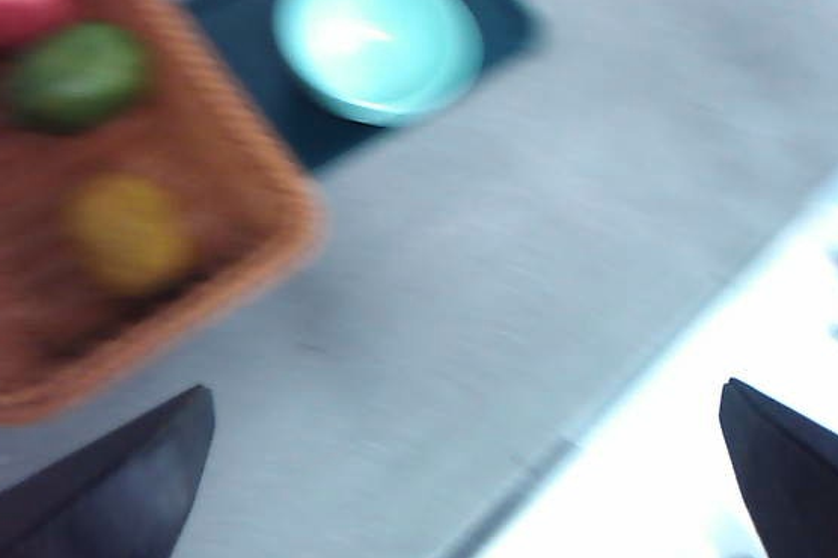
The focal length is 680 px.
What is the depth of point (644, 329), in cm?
50.0
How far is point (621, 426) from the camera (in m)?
0.468
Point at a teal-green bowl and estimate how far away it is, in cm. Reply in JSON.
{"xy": [383, 42], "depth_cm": 51.7}
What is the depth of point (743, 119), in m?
0.607
